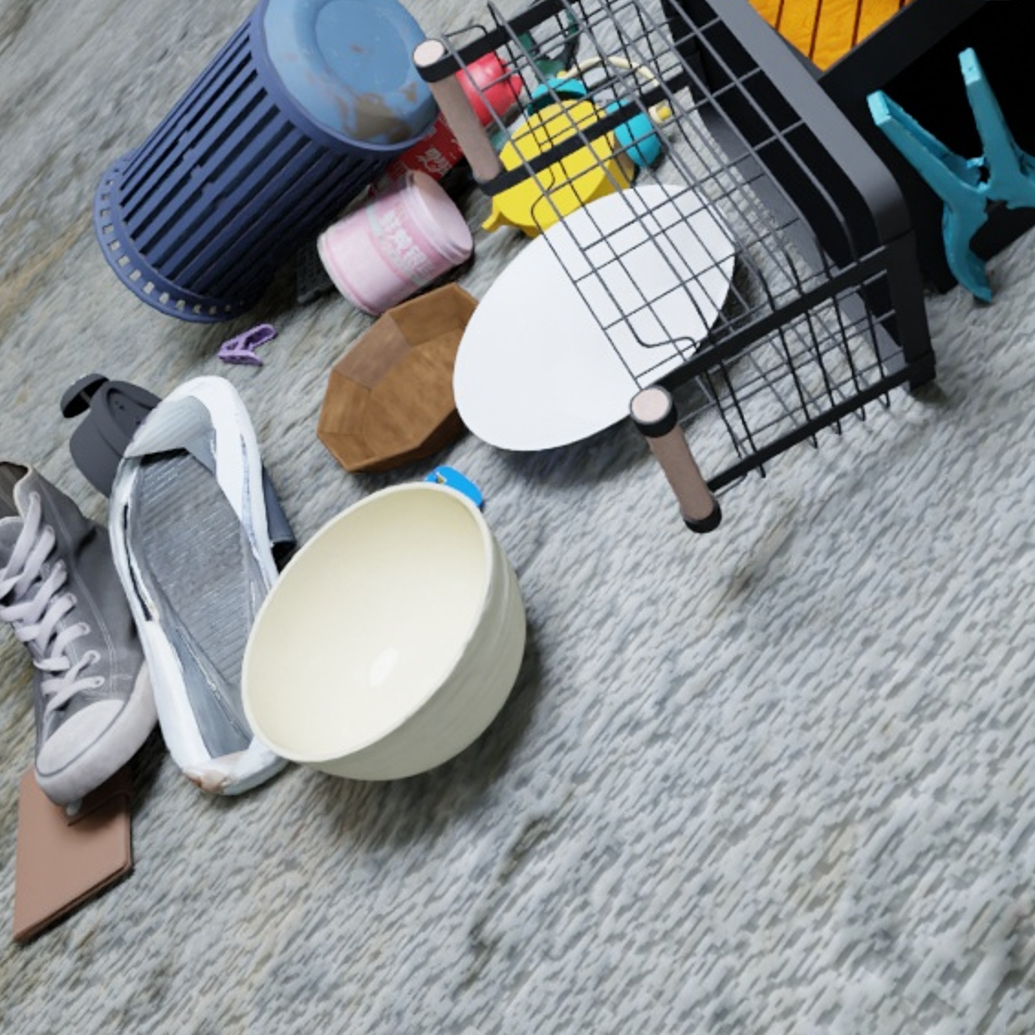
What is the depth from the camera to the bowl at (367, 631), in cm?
81.3
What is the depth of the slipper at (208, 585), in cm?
96.3
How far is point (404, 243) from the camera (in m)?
1.025
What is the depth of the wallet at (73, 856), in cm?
95.6
